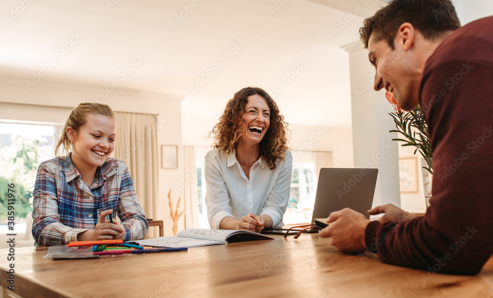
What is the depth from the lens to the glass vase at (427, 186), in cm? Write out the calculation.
Opposite edges: (423, 157), (426, 209)
Actual size across the view ~ 21.9 cm
Size in the image = sqrt((426 - 423)**2 + (209 - 157)**2) = 52 px
Focal length ~ 380 px
Depth = focal length * actual size / size in the image = 380 * 21.9 / 52 = 160.0 cm
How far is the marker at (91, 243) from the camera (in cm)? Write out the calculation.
Opposite edges: (67, 244), (123, 241)
Actual size across the view ~ 16.4 cm
Size in the image = sqrt((123 - 67)**2 + (244 - 241)**2) = 56 px
Depth = focal length * actual size / size in the image = 380 * 16.4 / 56 = 111.3 cm
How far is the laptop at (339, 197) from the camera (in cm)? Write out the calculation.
Opposite edges: (315, 195), (373, 195)
Actual size across the view ~ 23.6 cm
Size in the image = 373 - 315 = 58 px
Depth = focal length * actual size / size in the image = 380 * 23.6 / 58 = 154.6 cm
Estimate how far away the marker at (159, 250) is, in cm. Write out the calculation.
Opposite edges: (131, 251), (187, 248)
Actual size across the view ~ 15.4 cm
Size in the image = sqrt((187 - 131)**2 + (251 - 248)**2) = 56 px
Depth = focal length * actual size / size in the image = 380 * 15.4 / 56 = 104.5 cm
